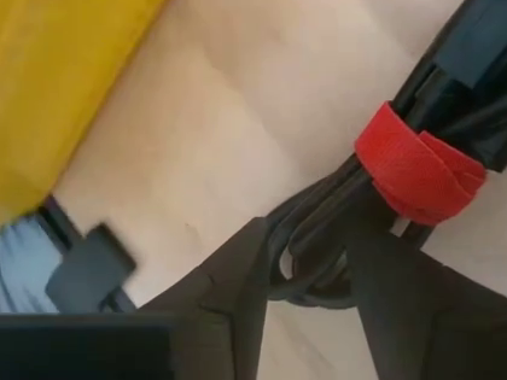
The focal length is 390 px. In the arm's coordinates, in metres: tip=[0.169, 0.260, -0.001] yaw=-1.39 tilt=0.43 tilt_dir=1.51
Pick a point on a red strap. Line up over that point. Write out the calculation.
Red strap: at (418, 169)
Spot straight below the gripper: (314, 232)
Offset right in the picture ~ 0.027 m
Offset up in the picture ~ 0.025 m
Picture right, in the arm's axes = (cos(yaw), sin(yaw)) = (cos(-1.39), sin(-1.39)) = (0.180, -0.984)
Picture up, in the arm's axes = (-sin(yaw), cos(yaw)) = (0.984, 0.180)
Move = offset right * picture right + offset up * picture up = 0.027 * (0.180, -0.984) + 0.025 * (0.984, 0.180) = (0.029, -0.022) m
Target = tip + move = (0.169, 0.260) + (0.029, -0.022) = (0.198, 0.238) m
Distance to move = sqrt(0.029**2 + (-0.022)**2) = 0.036 m
Lined up to begin with (within 0.02 m)? 0.036 >= 0.02, so no
